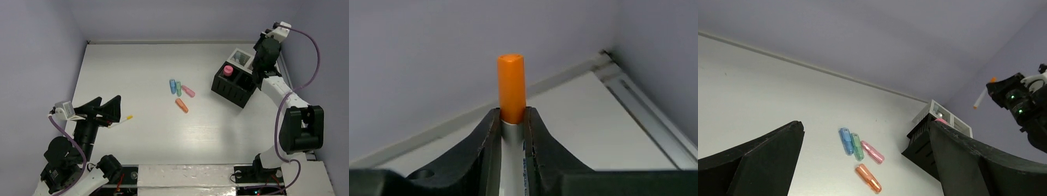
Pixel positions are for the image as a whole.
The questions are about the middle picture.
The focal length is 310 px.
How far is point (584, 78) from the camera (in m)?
0.524
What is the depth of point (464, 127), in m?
0.497
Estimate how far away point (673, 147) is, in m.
0.430
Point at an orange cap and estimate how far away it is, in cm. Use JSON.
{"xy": [510, 85], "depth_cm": 13.5}
